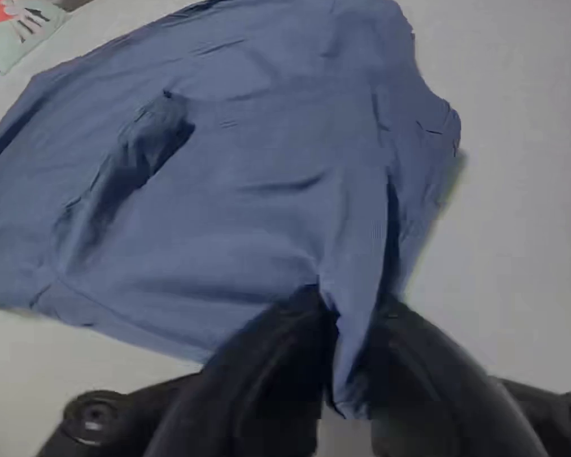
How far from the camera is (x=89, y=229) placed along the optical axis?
188 mm

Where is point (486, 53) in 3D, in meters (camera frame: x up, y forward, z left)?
(0.135, 0.193, -0.159)

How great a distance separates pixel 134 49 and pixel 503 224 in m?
0.452

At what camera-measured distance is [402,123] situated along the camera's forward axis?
6.88 inches

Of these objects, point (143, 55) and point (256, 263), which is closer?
point (256, 263)

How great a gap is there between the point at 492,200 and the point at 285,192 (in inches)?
4.27

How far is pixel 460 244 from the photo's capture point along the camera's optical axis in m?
0.137

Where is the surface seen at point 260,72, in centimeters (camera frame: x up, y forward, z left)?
(12.1, 23.5, 2.4)

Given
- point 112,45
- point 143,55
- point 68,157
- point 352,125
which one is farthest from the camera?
point 112,45

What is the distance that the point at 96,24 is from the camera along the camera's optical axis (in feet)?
2.039

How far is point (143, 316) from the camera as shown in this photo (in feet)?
0.507

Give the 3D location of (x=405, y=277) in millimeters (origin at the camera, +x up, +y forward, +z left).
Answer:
(-23, 134, -51)

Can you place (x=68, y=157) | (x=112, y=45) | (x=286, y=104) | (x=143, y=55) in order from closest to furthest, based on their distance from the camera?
(x=286, y=104)
(x=68, y=157)
(x=143, y=55)
(x=112, y=45)

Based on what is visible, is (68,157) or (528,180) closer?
(528,180)

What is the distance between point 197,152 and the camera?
0.198 meters

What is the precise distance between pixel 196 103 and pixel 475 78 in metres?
0.210

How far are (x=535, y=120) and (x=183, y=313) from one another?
0.234m

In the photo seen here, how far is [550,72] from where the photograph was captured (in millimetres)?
166

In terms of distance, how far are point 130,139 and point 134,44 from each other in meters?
0.283

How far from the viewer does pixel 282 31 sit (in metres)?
0.271

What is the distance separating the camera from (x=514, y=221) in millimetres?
132

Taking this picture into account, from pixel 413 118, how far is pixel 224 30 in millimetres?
254

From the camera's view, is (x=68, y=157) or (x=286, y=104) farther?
(x=68, y=157)
